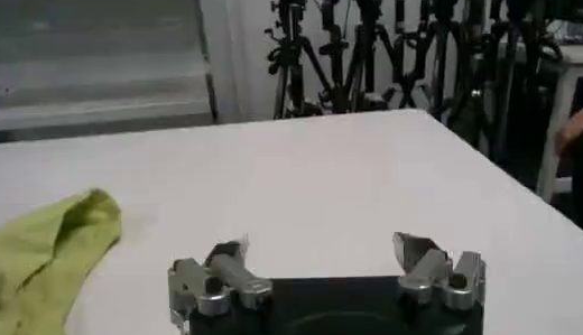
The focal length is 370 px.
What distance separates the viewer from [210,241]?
0.376 m

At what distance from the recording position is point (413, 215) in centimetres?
38.4

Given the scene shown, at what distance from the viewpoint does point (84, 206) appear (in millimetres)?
406

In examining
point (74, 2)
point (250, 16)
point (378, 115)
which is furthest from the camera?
point (250, 16)

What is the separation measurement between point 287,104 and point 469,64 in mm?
634

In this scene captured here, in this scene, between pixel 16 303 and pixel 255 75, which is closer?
pixel 16 303

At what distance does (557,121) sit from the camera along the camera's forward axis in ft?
3.968

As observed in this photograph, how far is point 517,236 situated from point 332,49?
3.207 ft

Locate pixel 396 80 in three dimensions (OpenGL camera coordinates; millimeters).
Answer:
(395, 327, -1369)

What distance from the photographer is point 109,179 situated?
534 mm

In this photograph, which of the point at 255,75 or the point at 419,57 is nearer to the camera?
the point at 419,57

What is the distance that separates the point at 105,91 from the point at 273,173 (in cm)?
109.7

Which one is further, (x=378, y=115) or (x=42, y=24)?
(x=42, y=24)

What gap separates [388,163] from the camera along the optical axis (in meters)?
0.507

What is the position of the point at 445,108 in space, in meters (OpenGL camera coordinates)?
(0.548, 0.210, -1.281)

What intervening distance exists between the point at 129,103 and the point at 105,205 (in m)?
0.864

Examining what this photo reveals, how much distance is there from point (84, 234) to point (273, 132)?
34.4cm

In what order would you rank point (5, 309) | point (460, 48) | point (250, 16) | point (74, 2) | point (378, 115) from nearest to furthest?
point (5, 309) → point (378, 115) → point (460, 48) → point (74, 2) → point (250, 16)

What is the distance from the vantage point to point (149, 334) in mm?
275

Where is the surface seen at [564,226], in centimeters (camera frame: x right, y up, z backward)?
(26.4, -5.7, -34.0)

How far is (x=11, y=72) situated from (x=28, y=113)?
414mm

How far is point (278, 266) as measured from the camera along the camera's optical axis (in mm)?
331

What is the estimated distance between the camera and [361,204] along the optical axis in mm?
413
